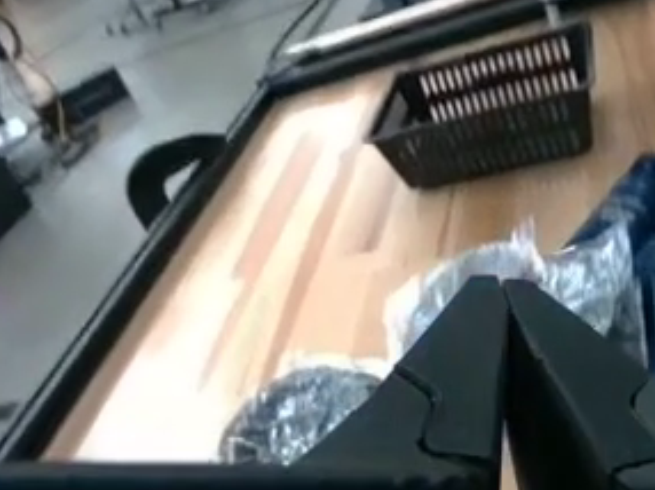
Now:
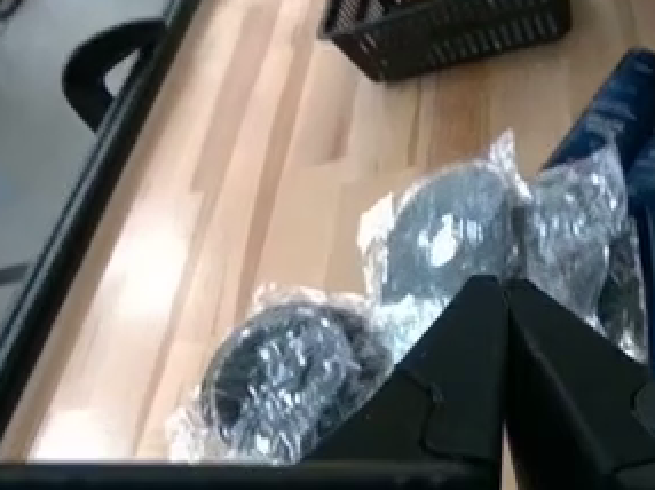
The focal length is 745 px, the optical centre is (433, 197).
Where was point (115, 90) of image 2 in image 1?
[172, 194]
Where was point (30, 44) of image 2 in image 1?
[86, 191]
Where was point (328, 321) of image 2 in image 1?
[350, 380]
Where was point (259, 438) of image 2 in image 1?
hidden
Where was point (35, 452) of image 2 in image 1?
out of view
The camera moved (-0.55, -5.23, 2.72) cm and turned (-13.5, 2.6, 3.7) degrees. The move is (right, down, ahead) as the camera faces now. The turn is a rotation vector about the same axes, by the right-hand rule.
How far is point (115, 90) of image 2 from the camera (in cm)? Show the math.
Match in image 1: (172, 194)
Lens distortion: small
Corrected for the turn = (172, 194) rotated by (13.5, -2.6, -3.7) degrees = (120, 32)
Disparity in y = 32 − 90 = -58 px
Pixels from centre = 32 − 197 = -165 px
Depth = (focal length × move down − pixels from centre × move ahead) / disparity = (745 × (-5.23) − (-165) × 2.72) / (-58) = (-3896.35 − (-448.8)) / (-58) = -3447.55 / (-58) = 59.4 cm
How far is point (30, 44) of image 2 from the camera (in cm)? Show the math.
Match in image 1: (86, 191)
Lens distortion: small
Corrected for the turn = (86, 191) rotated by (13.5, -2.6, -3.7) degrees = (28, 35)
Disparity in y = 35 − 44 = -9 px, too small to triangulate
Depth by eye ≈ 339.6 cm
